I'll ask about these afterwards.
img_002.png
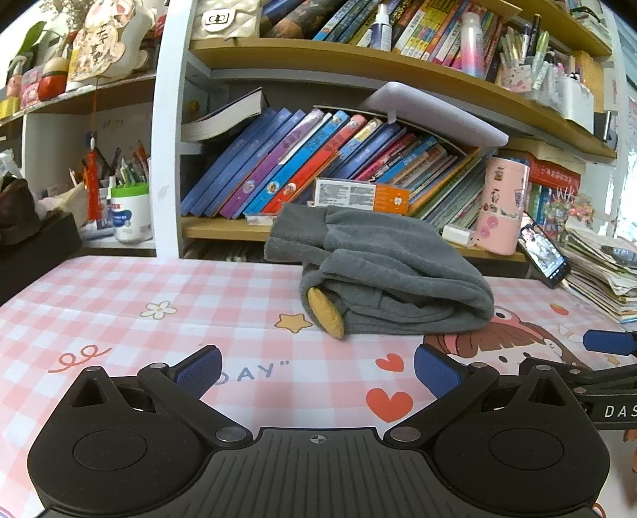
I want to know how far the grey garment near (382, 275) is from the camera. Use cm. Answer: about 24.1 centimetres
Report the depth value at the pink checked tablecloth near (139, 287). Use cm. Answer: about 31.8 centimetres
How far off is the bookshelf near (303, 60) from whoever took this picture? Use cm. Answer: about 38.4 centimetres
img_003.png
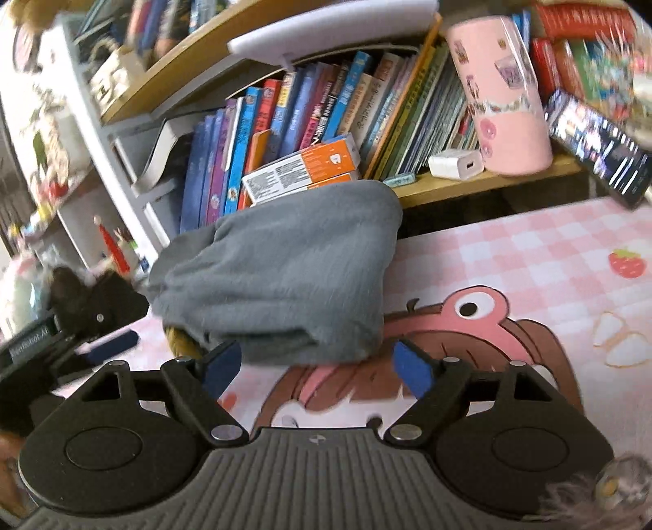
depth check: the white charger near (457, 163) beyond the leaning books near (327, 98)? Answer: no
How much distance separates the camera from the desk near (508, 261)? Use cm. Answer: about 21.8 centimetres
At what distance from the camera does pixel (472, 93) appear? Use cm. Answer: about 24.1 centimetres
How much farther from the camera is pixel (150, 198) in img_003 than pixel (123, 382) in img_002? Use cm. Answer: 38.9 centimetres
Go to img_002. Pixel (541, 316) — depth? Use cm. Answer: about 33.3 centimetres
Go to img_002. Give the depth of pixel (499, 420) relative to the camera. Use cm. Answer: about 5.8 centimetres
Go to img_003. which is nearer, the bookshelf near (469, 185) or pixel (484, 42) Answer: pixel (484, 42)
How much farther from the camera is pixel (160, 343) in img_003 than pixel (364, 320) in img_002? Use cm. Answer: 7.4 centimetres
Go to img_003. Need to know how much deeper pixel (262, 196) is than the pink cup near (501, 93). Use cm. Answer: about 17.8 centimetres
